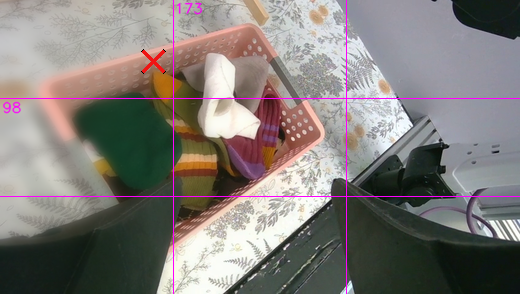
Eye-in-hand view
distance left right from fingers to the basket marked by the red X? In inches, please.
5.2 inches to the left.
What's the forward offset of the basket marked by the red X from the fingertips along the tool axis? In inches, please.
8.4 inches.
